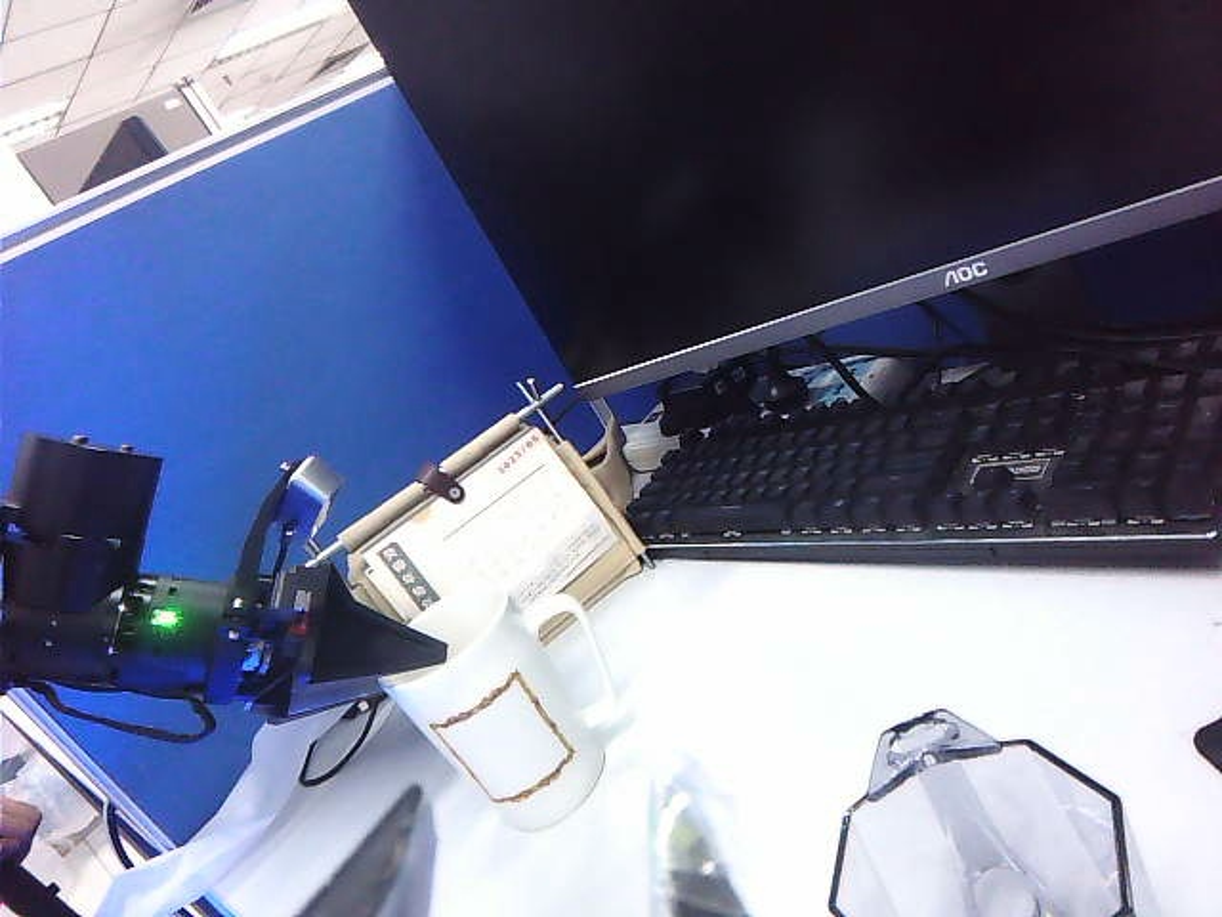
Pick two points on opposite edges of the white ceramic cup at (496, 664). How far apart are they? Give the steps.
Physical span ~ 13.8 cm
Opposite edges: (437, 602), (601, 773)
Span in pixels = sqrt((601 - 437)**2 + (773 - 602)**2) = 237 px
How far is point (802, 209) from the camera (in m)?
0.52
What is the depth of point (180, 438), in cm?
71.8
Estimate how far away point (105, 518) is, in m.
0.41
